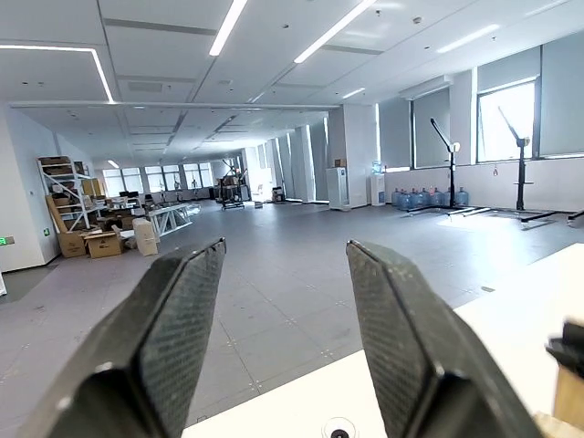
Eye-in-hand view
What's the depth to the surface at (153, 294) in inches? 2.5 inches
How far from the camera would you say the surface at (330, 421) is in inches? 17.7 inches
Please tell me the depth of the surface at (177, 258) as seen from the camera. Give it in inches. 2.9 inches
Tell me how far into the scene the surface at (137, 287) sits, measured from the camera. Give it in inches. 2.6 inches
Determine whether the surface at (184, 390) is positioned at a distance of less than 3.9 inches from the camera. yes
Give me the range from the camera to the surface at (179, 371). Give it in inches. 2.7 inches
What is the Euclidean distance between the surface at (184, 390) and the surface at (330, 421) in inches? 18.5 inches
